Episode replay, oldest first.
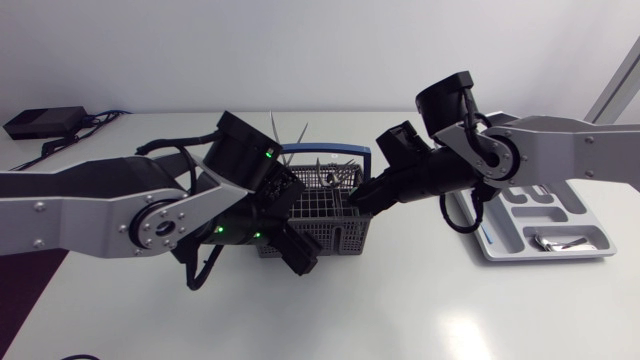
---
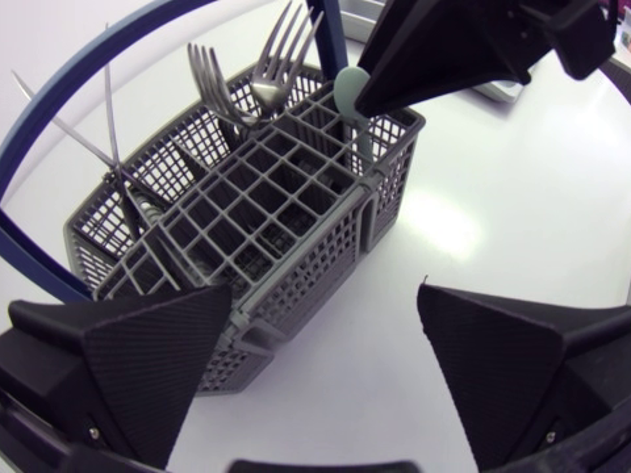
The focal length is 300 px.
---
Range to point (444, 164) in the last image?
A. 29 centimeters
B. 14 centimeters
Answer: A
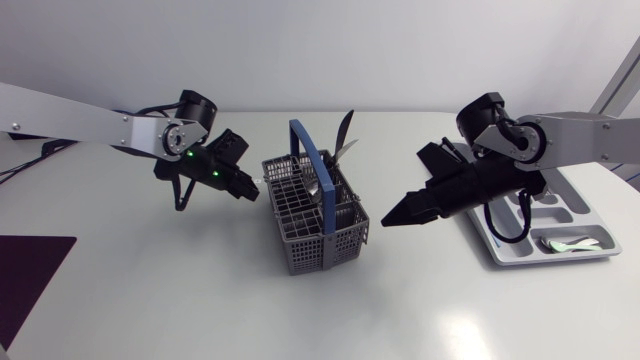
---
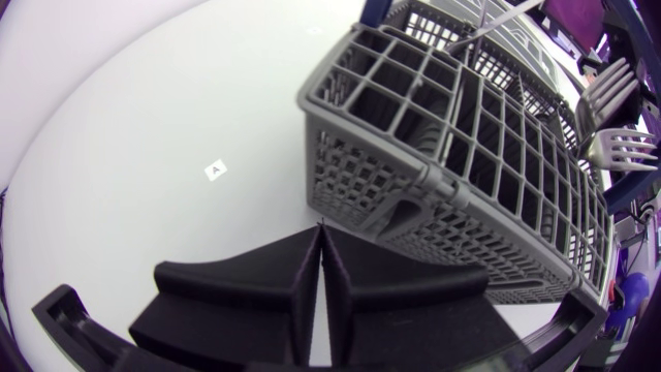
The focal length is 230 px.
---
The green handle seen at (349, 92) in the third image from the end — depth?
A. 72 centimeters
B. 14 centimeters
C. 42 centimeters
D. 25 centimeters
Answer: B
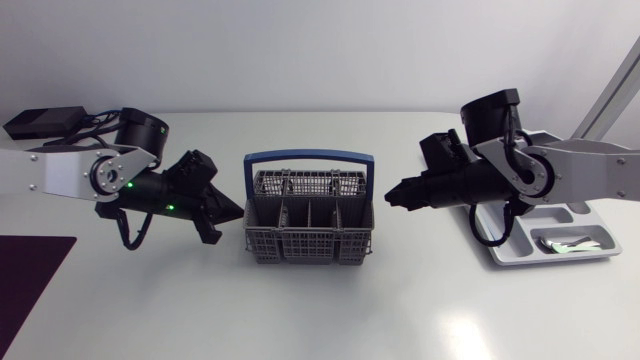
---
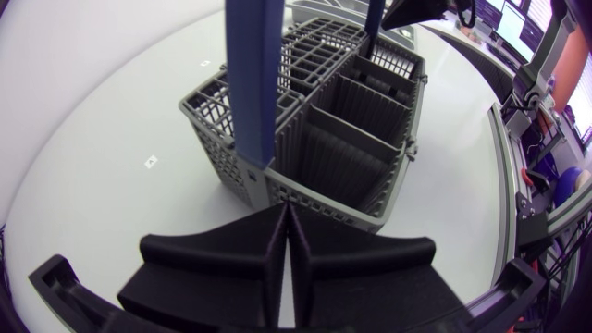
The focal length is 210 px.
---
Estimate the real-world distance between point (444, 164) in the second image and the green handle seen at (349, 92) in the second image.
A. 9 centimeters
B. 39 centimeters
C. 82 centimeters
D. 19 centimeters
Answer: D
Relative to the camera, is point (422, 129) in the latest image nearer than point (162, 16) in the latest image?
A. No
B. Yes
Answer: B
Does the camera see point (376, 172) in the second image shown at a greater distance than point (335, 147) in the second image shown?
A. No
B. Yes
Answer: A
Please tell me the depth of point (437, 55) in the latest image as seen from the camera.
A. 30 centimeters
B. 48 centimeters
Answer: B
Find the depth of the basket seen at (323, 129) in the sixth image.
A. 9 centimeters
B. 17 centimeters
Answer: B
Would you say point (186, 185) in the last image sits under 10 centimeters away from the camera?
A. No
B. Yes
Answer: A
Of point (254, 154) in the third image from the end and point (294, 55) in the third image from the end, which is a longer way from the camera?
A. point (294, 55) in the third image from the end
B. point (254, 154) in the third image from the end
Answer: A
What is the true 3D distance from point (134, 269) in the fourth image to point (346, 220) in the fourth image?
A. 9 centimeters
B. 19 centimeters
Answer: B
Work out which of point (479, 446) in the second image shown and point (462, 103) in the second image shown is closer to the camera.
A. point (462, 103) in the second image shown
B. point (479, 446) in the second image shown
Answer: B
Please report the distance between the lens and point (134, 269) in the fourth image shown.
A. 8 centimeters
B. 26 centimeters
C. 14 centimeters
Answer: C
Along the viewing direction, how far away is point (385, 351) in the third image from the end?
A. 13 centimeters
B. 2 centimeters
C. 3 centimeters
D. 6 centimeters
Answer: C
